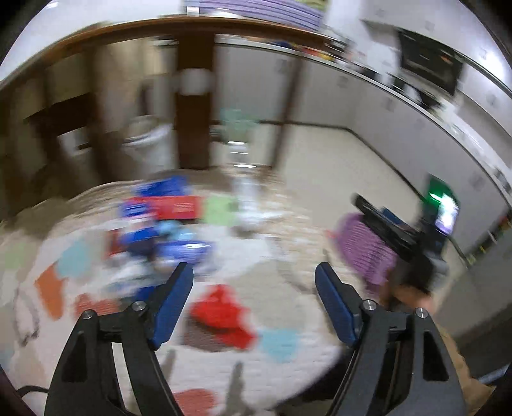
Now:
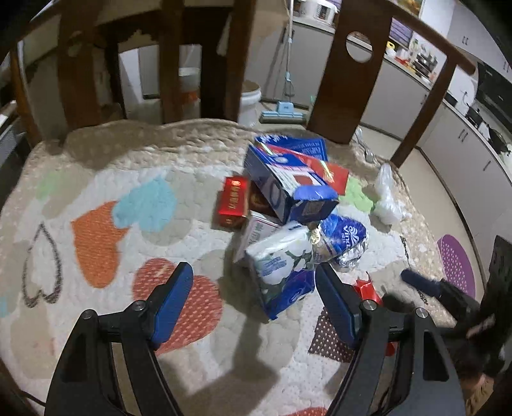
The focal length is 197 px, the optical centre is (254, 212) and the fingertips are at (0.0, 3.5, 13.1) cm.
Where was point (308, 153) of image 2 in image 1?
[163, 193]
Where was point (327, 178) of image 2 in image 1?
[178, 210]
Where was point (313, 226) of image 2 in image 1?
[152, 255]
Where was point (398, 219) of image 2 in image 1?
[256, 224]
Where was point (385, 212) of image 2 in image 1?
[240, 222]
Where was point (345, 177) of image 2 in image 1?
[197, 202]
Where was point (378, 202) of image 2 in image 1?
[236, 214]
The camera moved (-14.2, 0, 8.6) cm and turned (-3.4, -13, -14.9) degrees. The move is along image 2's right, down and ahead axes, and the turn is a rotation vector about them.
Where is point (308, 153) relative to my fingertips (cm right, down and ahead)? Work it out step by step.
In image 1: (163, 193)
Lens distortion: too large to triangulate
Depth: about 28.0 cm
Right of the camera: about 8.1 cm
Down from the camera: about -9.0 cm
Offset = (right, down, depth) - fingertips = (8.1, -9.0, 28.0) - (0.0, 3.5, 13.1) = (8.1, -12.5, 14.9) cm
Is that point where the fingertips would close? no
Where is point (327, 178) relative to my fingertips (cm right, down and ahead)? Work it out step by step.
In image 1: (178, 210)
Lens distortion: too large to triangulate
Depth: about 25.8 cm
Right of the camera: about 10.2 cm
Down from the camera: about -4.8 cm
Offset = (right, down, depth) - fingertips = (10.2, -4.8, 25.8) - (0.0, 3.5, 13.1) = (10.2, -8.3, 12.7) cm
Is that point where the fingertips would close? no
